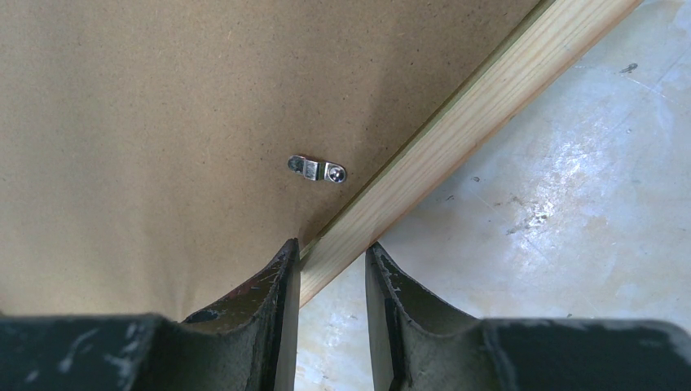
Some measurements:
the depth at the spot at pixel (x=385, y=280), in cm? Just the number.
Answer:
9.7
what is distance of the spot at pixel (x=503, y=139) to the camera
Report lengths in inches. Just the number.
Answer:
4.7
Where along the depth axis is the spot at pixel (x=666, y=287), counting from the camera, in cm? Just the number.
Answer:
12.1
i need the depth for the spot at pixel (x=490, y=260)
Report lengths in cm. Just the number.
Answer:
13.8
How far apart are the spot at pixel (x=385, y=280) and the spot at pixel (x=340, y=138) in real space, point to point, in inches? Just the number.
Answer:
2.4
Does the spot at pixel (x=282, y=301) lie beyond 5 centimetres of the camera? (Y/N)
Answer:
Y.
